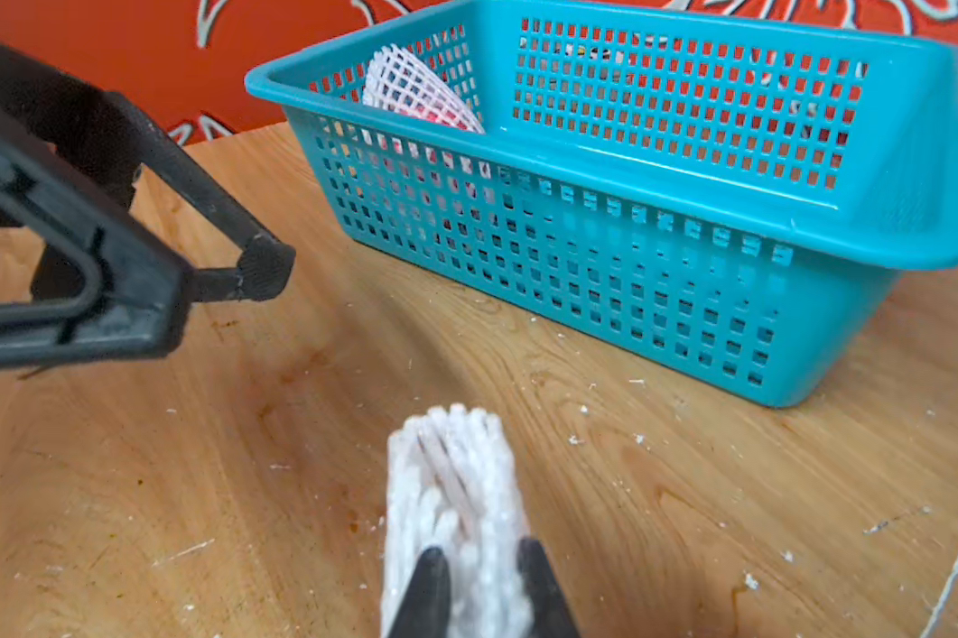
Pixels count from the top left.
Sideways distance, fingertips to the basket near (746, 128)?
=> 0.182m to the right.
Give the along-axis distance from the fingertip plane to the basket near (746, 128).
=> 0.353m.
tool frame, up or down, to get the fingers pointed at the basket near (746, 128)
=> Down.
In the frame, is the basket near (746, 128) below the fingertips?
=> No.
